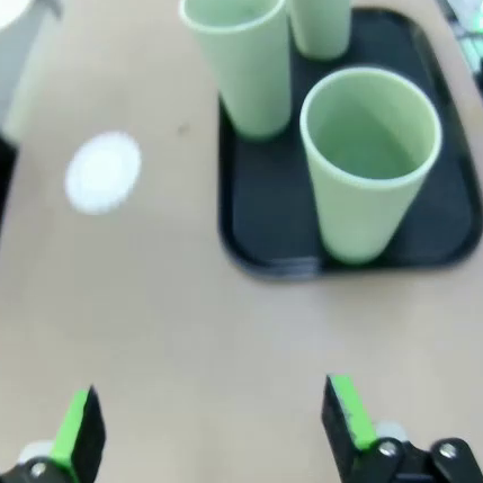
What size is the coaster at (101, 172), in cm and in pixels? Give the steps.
Physical size ≈ 11.0 cm
Edges: (77, 210), (128, 134)
Size in pixels = √((128 - 77)² + (210 - 134)²) = 92 px
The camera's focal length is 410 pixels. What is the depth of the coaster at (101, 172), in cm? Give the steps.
Distance = focal length × physical size / size in pixels = 410 × 11.0 / 92 = 49.0 cm
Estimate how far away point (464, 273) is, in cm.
31.5
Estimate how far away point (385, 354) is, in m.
0.32
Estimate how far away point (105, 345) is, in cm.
40.1
